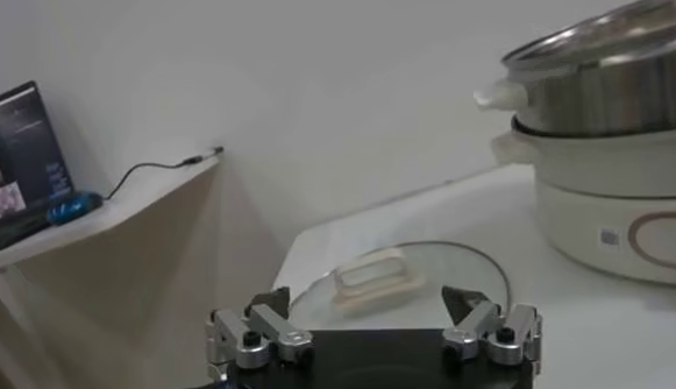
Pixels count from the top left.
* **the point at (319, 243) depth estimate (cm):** 70.0
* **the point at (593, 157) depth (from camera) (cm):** 31.3
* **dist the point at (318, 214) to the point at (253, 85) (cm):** 28.0
